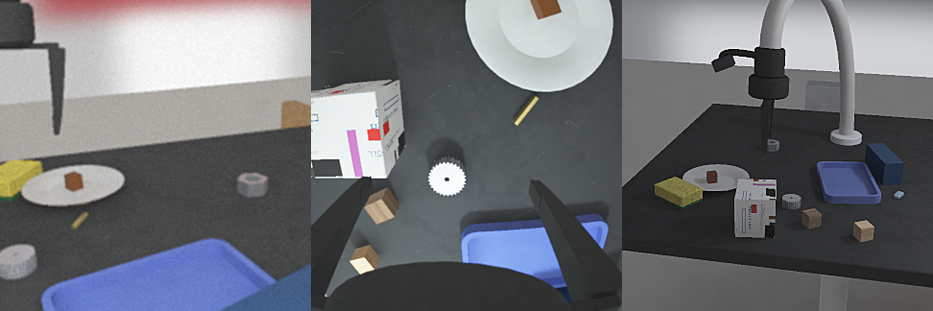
which farther the cube @ (382, 206) or the plate @ (540, 41):
cube
depth excess of the tray @ (523, 247) over the box @ (347, 129) (inches):
5.6
depth reading for the gear @ (447, 175) (inches):
11.7
the tray @ (523, 247) distance from the cube @ (382, 206) (inches):
7.7
